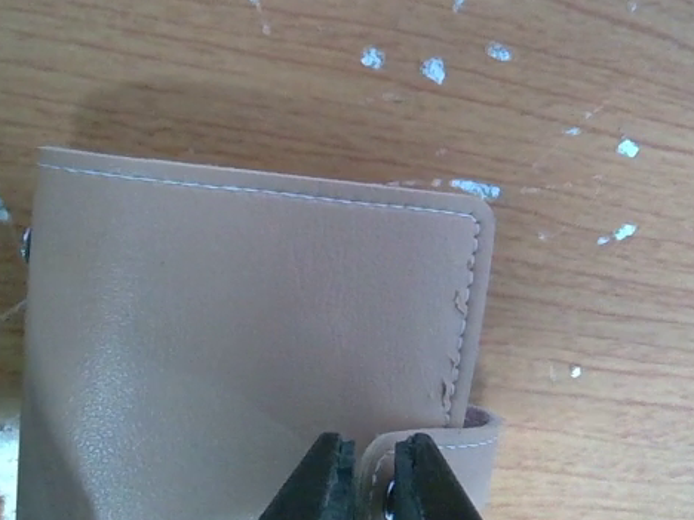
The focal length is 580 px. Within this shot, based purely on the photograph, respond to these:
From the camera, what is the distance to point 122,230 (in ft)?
0.300

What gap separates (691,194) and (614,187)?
0.062 ft

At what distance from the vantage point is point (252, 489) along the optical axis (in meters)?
0.098

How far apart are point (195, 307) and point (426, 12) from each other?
70 millimetres

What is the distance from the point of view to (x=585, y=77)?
11.7cm

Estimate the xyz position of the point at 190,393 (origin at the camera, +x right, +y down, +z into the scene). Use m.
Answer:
(-0.025, 0.022, 0.095)

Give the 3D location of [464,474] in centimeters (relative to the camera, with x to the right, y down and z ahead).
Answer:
(2.1, 3.9, 10.4)

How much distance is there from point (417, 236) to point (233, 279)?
1.23 inches

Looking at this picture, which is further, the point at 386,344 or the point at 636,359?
the point at 636,359

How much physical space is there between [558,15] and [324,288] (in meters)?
0.073

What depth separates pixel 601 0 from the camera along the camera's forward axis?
0.114 m

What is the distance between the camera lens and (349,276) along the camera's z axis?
3.82 inches

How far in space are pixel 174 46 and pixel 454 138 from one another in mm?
55

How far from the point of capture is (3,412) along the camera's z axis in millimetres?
112

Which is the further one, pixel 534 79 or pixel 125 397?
pixel 534 79

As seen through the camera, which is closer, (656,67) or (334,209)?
(334,209)

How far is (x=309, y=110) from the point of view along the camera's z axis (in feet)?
0.363

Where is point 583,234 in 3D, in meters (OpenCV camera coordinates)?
(0.051, -0.005, 0.122)

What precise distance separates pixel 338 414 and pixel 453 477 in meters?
0.031

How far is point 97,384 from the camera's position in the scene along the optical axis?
0.309 ft

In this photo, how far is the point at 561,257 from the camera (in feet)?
0.401
